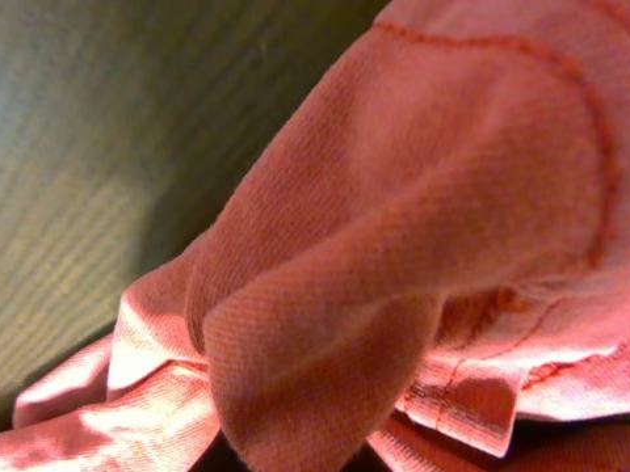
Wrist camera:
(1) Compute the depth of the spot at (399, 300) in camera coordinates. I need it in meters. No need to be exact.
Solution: 0.07
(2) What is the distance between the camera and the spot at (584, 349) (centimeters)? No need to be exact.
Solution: 8
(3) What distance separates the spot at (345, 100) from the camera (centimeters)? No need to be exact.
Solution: 7
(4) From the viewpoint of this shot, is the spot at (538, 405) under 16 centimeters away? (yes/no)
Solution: yes
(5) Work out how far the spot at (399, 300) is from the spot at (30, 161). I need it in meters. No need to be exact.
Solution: 0.09
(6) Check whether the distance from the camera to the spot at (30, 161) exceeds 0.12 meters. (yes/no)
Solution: no
